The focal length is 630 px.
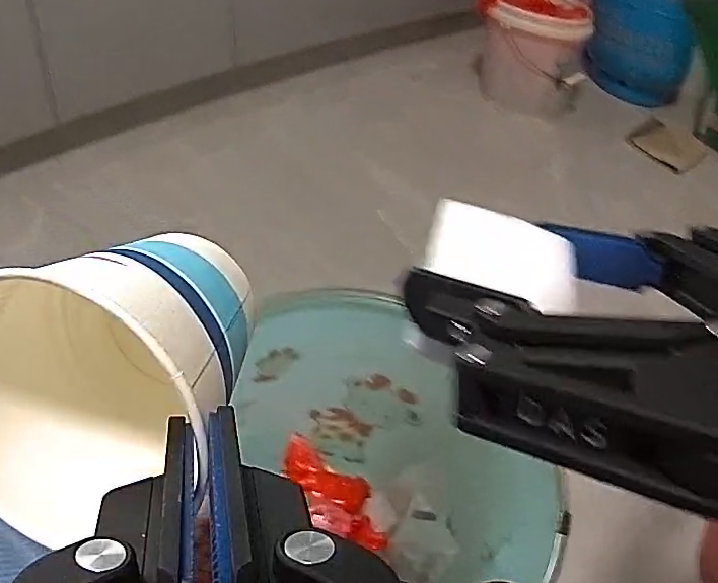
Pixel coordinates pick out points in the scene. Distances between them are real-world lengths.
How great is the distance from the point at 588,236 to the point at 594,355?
10.3 centimetres

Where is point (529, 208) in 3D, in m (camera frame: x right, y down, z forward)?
(0.329, -0.151, 1.154)

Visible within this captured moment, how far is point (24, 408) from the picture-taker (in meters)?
0.135

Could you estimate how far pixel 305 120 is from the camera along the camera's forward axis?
129.9cm

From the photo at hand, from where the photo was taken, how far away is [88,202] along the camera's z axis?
3.432 ft

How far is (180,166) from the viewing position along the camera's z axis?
3.747ft

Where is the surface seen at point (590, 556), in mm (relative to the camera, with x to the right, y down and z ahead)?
(294, 307, 669)

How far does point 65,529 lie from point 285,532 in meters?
0.070

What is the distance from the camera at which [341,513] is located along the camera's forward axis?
1.170ft

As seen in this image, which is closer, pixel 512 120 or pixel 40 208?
pixel 40 208

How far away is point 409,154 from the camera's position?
1.240 meters

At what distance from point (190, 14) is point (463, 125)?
62.7 centimetres

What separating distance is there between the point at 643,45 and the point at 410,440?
142.6 cm

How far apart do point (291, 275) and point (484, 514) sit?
65.8 centimetres

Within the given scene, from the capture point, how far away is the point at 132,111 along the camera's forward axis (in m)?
1.182

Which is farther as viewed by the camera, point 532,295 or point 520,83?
point 520,83

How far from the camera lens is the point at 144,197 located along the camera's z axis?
1066 millimetres

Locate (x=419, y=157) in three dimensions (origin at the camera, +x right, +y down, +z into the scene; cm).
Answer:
(12.7, -26.3, 123.7)

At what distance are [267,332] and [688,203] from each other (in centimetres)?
120.5

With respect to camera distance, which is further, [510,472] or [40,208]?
[40,208]

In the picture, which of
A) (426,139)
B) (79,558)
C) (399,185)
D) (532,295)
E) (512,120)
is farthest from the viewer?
(512,120)

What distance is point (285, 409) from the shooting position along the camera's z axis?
41.6cm

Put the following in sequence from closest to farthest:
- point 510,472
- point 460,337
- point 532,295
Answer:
point 460,337 < point 532,295 < point 510,472
